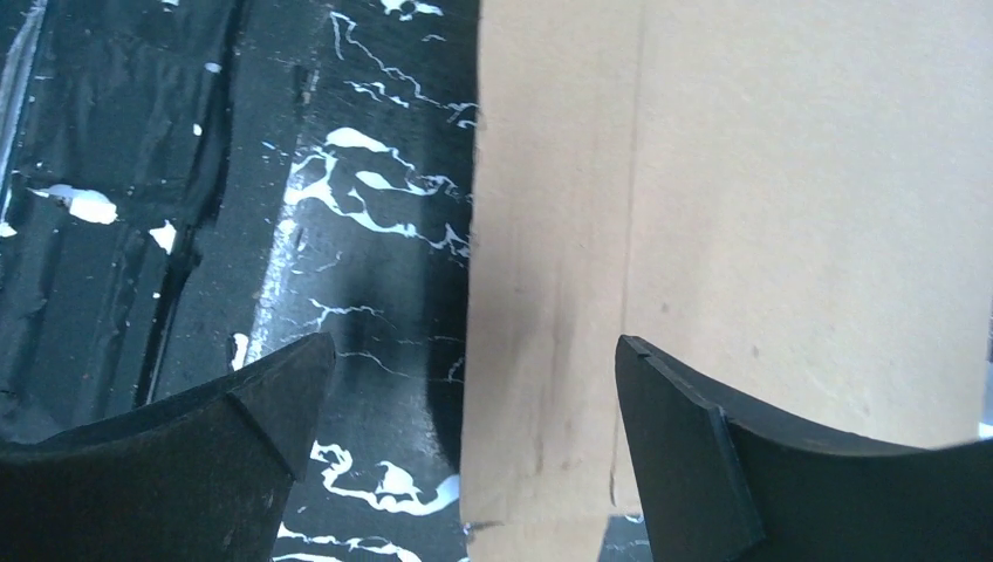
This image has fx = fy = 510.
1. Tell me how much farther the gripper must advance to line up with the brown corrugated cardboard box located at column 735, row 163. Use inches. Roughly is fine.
3
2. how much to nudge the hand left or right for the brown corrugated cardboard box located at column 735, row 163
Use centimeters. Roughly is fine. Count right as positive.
+10
